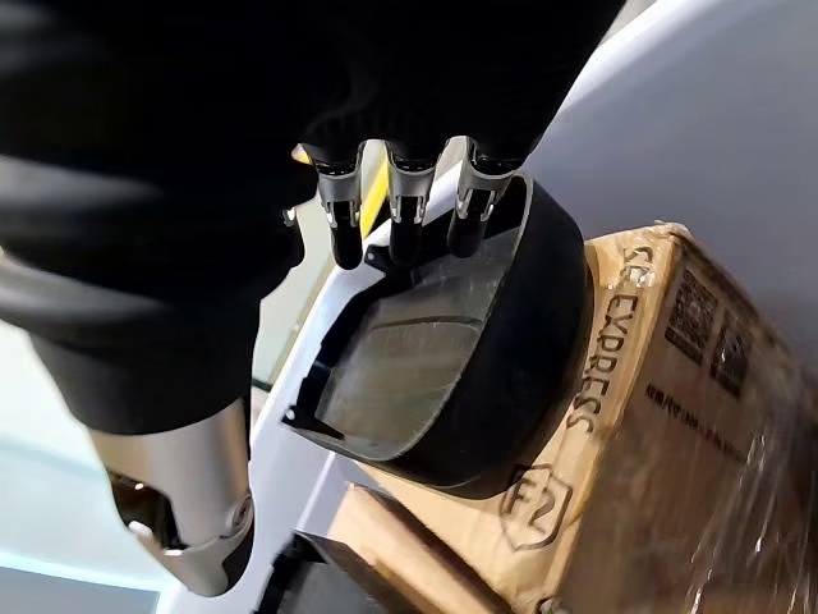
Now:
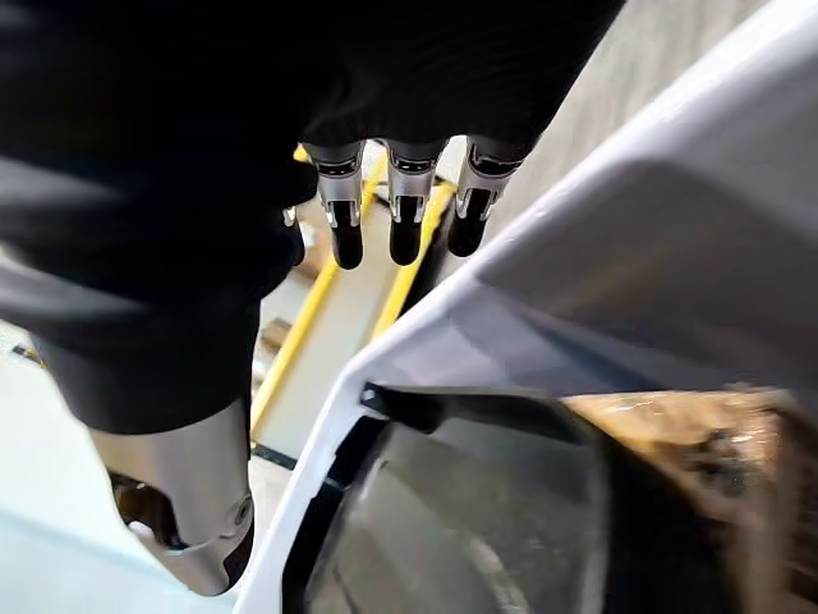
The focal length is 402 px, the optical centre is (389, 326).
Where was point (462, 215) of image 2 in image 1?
on the gripper
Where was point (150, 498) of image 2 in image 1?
on the gripper
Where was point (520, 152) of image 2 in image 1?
on the gripper
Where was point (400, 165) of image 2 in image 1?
on the gripper
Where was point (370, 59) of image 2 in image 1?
on the gripper
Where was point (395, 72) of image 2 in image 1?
on the gripper
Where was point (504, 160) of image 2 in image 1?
on the gripper
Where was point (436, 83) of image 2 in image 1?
on the gripper
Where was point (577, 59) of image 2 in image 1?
on the gripper
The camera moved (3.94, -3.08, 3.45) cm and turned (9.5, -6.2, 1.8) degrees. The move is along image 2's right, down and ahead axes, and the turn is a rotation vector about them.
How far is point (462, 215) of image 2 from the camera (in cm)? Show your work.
Match in image 1: it moves with the camera, so can't triangulate
Depth by eye ≈ 15.5 cm
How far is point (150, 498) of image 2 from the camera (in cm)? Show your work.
Match in image 1: it moves with the camera, so can't triangulate
Depth by eye ≈ 11.7 cm
